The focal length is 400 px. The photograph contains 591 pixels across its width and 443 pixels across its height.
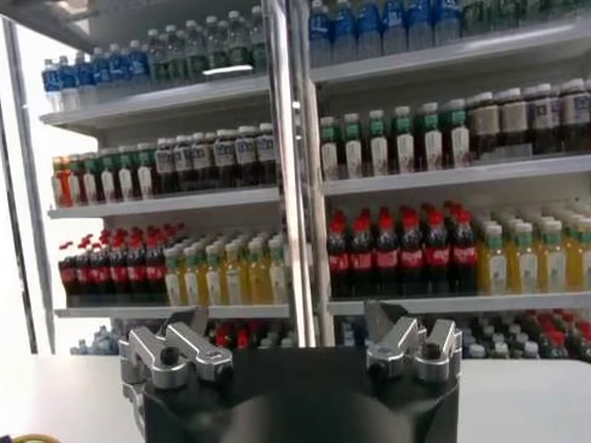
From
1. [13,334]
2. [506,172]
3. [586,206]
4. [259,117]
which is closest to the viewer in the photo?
[506,172]

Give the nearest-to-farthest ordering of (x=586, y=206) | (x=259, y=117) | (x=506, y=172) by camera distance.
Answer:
(x=506, y=172)
(x=586, y=206)
(x=259, y=117)

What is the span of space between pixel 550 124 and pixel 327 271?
71.2cm

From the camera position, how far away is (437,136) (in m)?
1.134

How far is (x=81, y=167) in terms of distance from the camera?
138.1 centimetres

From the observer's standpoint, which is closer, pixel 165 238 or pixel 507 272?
pixel 507 272

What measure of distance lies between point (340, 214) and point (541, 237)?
560 mm

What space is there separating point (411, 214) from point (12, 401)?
3.382 ft

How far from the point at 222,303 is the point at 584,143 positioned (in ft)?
3.686

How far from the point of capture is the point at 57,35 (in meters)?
1.527

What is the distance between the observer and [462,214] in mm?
1146

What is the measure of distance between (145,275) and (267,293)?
1.423ft

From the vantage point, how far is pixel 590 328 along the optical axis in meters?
1.114

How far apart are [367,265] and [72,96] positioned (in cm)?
118.4

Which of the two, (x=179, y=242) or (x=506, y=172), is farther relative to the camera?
(x=179, y=242)

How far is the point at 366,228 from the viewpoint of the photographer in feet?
3.899

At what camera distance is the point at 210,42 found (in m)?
1.269

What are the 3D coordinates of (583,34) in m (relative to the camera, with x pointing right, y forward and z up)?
(0.737, 1.058, 0.480)

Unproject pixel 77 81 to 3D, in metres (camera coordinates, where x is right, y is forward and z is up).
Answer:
(-0.773, 1.377, 0.497)

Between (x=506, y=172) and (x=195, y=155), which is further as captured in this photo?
(x=195, y=155)

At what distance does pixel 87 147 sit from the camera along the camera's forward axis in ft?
6.067

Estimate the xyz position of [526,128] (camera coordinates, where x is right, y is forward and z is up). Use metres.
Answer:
(0.619, 1.096, 0.250)

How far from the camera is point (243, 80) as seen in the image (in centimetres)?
124.6
